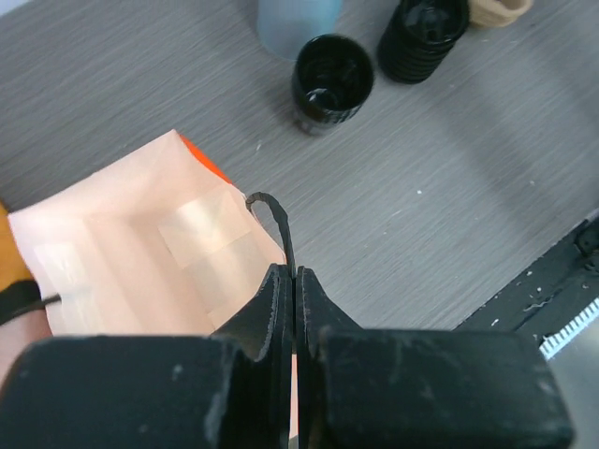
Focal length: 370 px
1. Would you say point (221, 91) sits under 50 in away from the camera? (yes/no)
Yes.
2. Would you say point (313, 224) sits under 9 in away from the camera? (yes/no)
No.
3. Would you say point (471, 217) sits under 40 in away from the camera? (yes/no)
Yes.
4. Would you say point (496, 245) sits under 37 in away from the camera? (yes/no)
Yes.
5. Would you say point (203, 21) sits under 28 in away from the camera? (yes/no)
Yes.
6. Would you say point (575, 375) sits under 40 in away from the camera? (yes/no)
Yes.
